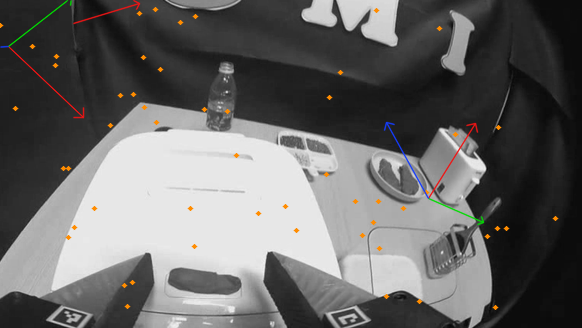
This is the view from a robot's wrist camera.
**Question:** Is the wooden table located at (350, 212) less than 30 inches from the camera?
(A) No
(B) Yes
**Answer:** B

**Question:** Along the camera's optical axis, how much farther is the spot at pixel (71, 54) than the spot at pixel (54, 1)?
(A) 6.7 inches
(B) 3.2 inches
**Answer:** A

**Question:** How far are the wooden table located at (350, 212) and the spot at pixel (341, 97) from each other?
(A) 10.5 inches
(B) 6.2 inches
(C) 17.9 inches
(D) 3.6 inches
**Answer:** C

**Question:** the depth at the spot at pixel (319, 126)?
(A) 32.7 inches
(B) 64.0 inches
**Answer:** A

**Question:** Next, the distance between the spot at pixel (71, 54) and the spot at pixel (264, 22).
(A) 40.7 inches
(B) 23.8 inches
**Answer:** B

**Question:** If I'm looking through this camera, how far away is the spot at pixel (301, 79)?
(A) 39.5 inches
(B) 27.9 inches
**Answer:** B

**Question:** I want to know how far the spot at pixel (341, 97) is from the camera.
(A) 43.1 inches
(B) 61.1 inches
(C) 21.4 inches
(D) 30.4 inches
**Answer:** D

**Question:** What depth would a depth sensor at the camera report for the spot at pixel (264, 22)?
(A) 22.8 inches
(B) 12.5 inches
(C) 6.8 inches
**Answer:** A

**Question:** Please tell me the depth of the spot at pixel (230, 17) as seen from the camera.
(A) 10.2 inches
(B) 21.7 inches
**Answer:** B

